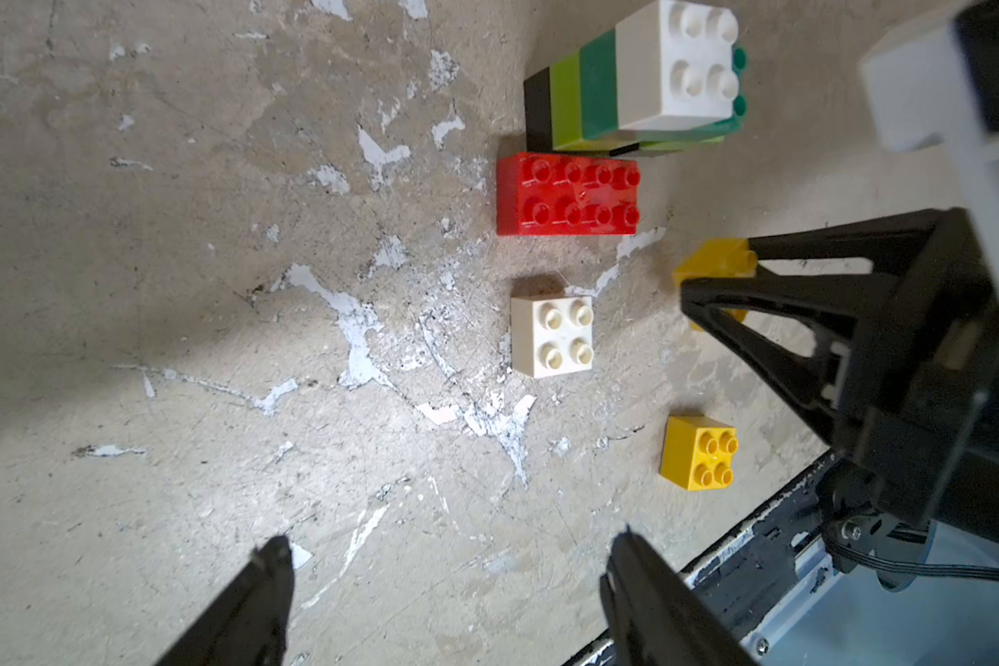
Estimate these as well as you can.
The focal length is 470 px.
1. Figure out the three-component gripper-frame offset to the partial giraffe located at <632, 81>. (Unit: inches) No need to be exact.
2 to the right; 3 up; 4 forward
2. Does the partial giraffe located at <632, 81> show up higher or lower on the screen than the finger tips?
higher
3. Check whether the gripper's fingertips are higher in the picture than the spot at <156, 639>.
yes
